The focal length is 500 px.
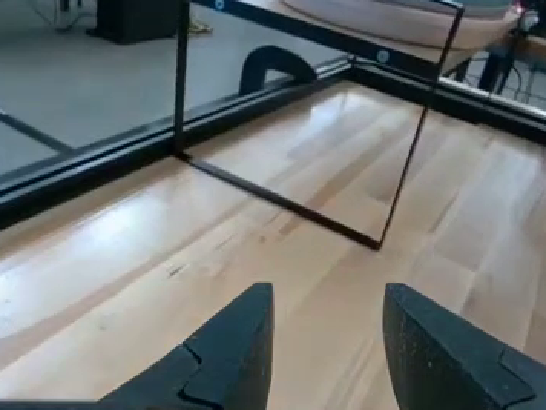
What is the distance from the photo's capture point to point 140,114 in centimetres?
271.0

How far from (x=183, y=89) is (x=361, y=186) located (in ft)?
0.599

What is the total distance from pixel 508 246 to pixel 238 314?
1.286 feet

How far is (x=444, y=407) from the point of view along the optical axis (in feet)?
0.241

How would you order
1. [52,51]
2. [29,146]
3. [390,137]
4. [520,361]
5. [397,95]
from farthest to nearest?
[52,51], [29,146], [397,95], [390,137], [520,361]

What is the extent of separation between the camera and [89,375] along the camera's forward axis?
0.805ft

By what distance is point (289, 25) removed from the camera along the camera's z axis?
0.341 metres

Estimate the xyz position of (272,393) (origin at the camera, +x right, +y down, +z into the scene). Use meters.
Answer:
(0.000, 0.097, 0.253)

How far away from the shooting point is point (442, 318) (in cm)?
8.4

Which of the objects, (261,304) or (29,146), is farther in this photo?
(29,146)

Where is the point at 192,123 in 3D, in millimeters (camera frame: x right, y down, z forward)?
(-76, -77, 475)

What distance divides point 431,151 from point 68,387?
0.464 metres

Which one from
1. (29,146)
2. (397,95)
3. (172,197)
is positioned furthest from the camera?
(29,146)

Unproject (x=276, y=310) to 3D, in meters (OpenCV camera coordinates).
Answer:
(0.003, 0.065, 0.306)

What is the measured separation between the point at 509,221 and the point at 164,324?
0.337m

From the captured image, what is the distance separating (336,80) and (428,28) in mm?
435

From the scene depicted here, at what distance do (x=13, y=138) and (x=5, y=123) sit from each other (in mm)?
161

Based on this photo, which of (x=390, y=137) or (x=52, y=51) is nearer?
(x=390, y=137)

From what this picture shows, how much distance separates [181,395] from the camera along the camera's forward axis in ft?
0.196

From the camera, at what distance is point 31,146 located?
2.217 m

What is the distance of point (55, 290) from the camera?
0.950 feet

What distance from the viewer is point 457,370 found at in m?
0.068

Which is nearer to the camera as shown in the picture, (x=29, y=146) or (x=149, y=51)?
(x=29, y=146)
